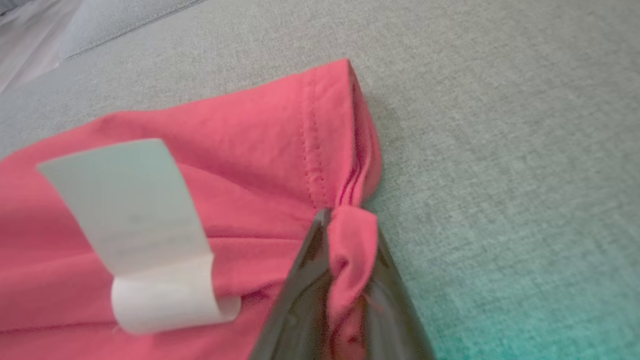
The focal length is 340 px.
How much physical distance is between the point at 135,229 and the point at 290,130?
0.165ft

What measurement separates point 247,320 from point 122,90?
162 millimetres

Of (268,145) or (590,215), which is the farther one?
(268,145)

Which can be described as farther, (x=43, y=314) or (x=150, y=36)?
(x=150, y=36)

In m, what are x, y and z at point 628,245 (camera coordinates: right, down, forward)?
(0.074, 0.016, 0.074)

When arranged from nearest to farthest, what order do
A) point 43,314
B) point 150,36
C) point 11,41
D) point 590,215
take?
point 590,215, point 43,314, point 150,36, point 11,41

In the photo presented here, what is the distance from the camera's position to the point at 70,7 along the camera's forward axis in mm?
2241

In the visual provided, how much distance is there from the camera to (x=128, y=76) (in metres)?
0.202

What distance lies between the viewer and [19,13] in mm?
2727

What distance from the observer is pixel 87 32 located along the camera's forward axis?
1.496ft

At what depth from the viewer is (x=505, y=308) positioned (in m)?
0.074

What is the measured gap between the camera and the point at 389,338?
0.196 ft

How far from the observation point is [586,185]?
85 millimetres

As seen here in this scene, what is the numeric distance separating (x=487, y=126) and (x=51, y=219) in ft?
0.481

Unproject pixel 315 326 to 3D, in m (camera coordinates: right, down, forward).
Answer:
(-0.001, 0.030, 0.067)

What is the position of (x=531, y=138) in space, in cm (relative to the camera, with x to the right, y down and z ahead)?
(6.5, -1.3, 9.8)

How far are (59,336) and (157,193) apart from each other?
0.065 meters

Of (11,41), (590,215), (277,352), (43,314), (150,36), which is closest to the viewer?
(277,352)

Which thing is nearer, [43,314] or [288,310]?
[288,310]

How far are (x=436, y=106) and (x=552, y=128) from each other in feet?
0.120

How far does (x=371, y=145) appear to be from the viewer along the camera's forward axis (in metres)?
0.103

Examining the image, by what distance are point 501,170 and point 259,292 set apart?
0.250ft

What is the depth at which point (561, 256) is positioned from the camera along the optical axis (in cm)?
7.7
